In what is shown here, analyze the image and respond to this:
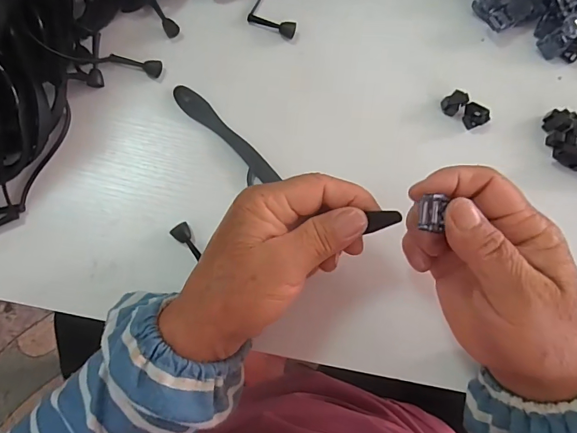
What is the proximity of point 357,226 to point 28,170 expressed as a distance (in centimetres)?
21.5

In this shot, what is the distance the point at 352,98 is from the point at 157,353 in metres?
0.211

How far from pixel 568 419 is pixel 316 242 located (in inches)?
5.50

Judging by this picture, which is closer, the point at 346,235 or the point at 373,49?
the point at 346,235

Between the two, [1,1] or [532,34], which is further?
[532,34]

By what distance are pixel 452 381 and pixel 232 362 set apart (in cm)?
13.7

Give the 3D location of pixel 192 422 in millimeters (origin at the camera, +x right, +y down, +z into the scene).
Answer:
(-47, 99, 204)

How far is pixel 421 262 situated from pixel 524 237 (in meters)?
0.056

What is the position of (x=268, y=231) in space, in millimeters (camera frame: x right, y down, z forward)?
(-10, 7, 206)

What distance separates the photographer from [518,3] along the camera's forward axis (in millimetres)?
313

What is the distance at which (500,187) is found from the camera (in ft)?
0.668

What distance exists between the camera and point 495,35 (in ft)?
1.064

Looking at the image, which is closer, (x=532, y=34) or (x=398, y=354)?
(x=398, y=354)

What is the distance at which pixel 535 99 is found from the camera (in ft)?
1.028

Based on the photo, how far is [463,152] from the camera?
300mm

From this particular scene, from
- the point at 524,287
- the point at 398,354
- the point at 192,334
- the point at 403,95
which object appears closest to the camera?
the point at 524,287

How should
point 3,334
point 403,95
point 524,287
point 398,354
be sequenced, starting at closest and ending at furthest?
point 524,287, point 398,354, point 403,95, point 3,334

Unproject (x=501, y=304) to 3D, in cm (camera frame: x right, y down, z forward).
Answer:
(9.3, 3.8, 18.9)

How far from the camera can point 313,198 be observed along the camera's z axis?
21.3cm

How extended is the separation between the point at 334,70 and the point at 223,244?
17.1 cm

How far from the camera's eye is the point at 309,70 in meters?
0.304

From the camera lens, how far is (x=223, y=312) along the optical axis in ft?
0.654

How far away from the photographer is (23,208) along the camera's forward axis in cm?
26.4
